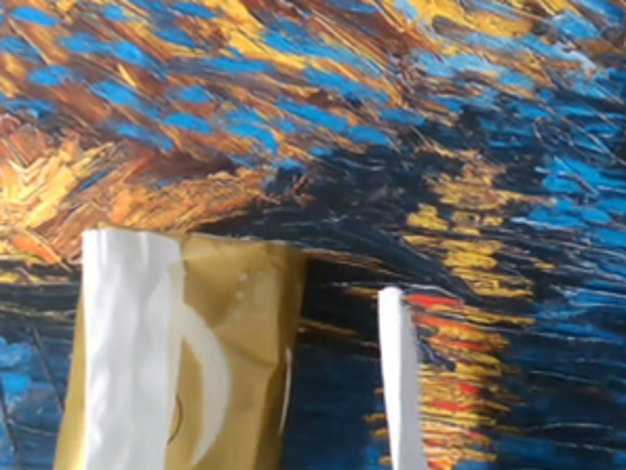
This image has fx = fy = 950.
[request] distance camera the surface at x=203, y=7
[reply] approximately 485 mm
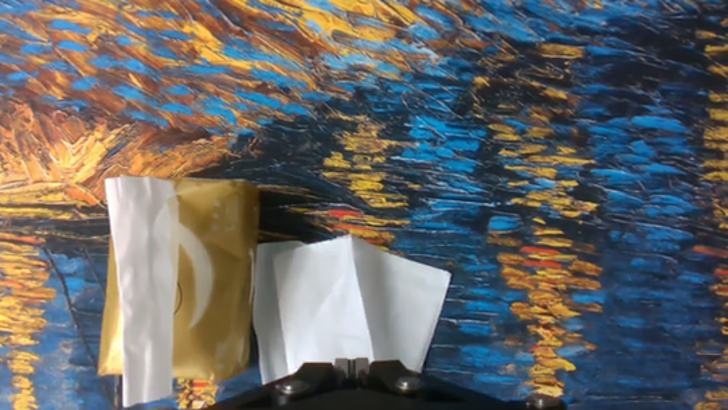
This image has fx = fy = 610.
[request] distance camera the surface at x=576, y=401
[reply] approximately 430 mm
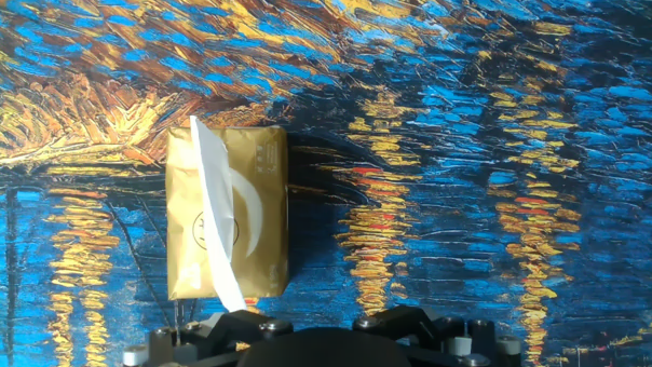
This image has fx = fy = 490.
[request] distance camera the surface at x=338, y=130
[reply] approximately 425 mm
